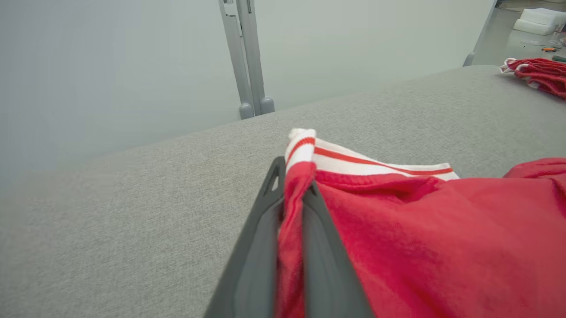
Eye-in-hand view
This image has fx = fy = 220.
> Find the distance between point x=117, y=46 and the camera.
Approximately 44.7 centimetres.
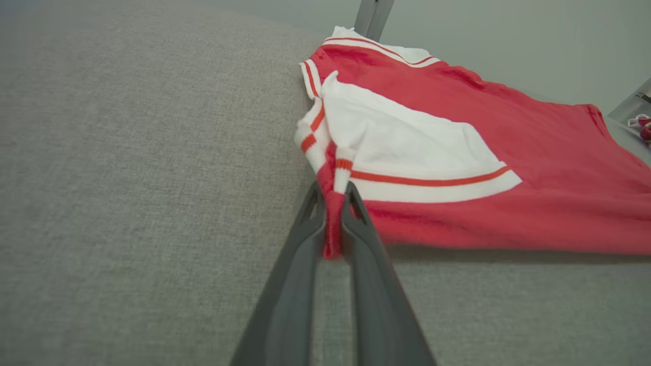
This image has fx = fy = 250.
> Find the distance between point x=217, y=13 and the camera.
Approximately 29.8 centimetres.
